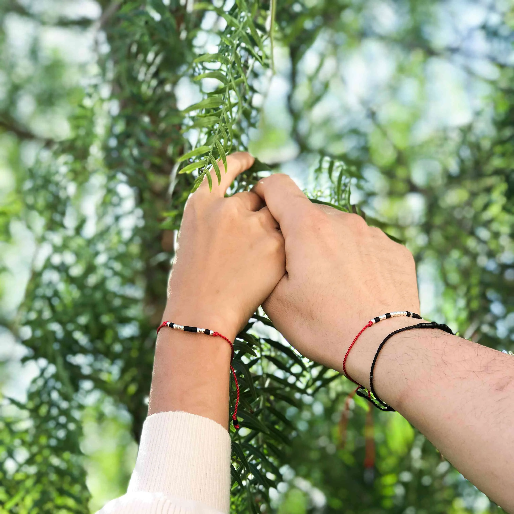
what is distance of the black string bracelet at (386, 339) to the camera -> 56.1 centimeters
what is distance of the surface at (386, 268) to the camera -> 63.7 centimeters
what is distance of the surface at (276, 250) to the camera -> 64.1 centimeters
what is distance of the surface at (239, 271) to the camera -> 61.9 centimeters
what is distance of the surface at (219, 376) to the camera -> 57.8 centimeters
